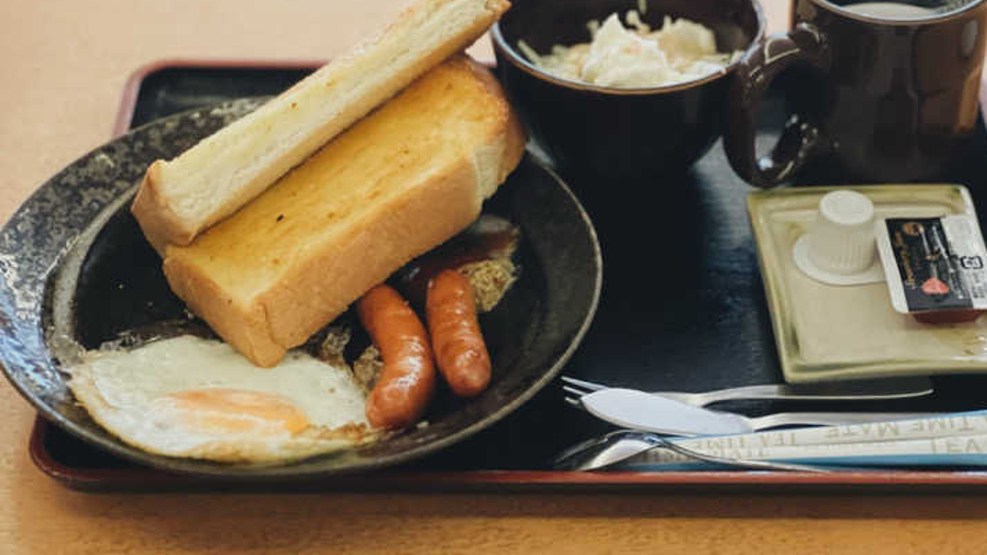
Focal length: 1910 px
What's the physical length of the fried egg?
0.100 metres end to end.
